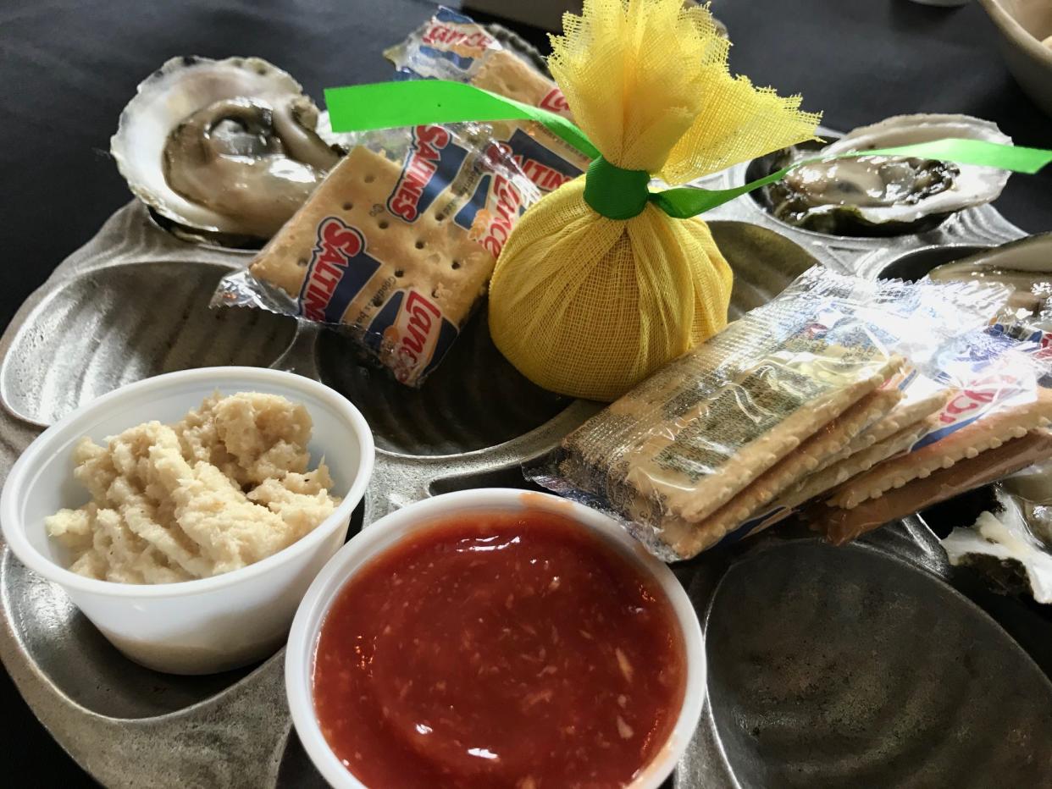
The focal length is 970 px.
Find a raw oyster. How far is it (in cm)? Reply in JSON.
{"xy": [886, 180], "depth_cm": 30.1}
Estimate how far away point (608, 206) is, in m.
0.209
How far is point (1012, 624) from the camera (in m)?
0.199
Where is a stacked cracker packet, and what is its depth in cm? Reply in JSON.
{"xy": [772, 411], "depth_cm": 18.9}
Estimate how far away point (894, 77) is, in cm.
39.0
